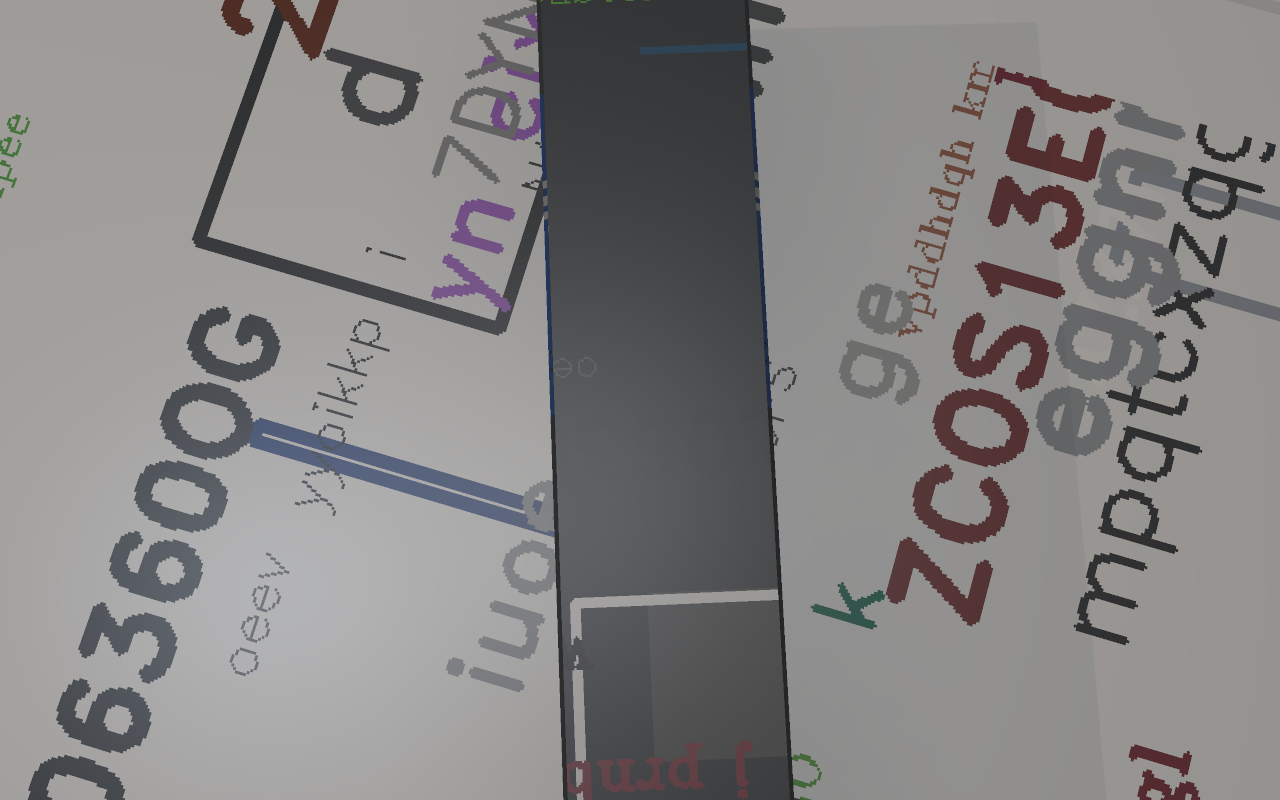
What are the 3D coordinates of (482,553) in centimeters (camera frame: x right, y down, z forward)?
(-3.1, 3.1, 34.6)

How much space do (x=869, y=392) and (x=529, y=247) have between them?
76 mm

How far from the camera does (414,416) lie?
35.1cm

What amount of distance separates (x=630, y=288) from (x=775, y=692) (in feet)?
0.248

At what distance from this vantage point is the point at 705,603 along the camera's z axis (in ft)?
0.988

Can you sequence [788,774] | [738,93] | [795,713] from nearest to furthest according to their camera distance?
[788,774]
[738,93]
[795,713]

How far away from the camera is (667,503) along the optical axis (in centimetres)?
30.4

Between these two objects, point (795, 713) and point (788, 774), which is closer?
point (788, 774)

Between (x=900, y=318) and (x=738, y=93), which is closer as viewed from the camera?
(x=738, y=93)

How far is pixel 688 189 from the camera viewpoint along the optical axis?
315 millimetres

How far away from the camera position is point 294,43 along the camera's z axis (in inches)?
14.39

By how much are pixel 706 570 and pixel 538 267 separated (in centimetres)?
8.5

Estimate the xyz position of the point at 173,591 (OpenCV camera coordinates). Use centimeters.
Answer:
(-9.2, 3.8, 34.4)

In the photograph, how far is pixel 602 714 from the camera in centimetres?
29.8

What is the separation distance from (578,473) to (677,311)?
0.112 feet

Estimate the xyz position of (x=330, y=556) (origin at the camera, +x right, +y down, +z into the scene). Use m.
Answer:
(-0.062, 0.031, 0.346)

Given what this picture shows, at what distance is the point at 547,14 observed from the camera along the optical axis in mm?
321

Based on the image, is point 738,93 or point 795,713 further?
point 795,713

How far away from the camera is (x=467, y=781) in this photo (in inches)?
13.30

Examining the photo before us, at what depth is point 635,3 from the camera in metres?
0.321

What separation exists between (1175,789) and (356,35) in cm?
22.6

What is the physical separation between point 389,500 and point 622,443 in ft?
0.210

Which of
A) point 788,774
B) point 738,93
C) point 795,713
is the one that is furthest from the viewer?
point 795,713
